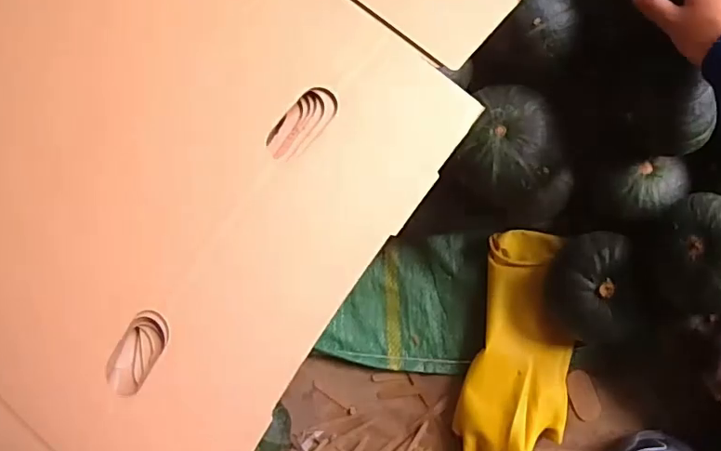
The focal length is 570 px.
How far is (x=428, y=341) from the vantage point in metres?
0.565

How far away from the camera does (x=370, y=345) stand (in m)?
0.583

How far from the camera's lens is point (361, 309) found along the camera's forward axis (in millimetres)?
593

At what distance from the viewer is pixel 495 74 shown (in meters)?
0.461

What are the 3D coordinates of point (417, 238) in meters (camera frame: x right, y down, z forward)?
(0.058, 0.014, 0.581)

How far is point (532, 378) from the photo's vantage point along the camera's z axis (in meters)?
0.506

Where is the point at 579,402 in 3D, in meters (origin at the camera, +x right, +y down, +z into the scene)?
(0.209, 0.176, 0.514)

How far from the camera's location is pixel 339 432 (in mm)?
582

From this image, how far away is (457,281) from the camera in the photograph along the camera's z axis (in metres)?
0.566

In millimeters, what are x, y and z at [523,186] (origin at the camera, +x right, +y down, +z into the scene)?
(131, -32, 450)

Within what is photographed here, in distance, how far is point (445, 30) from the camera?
0.368 meters

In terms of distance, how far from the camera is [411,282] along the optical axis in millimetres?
581
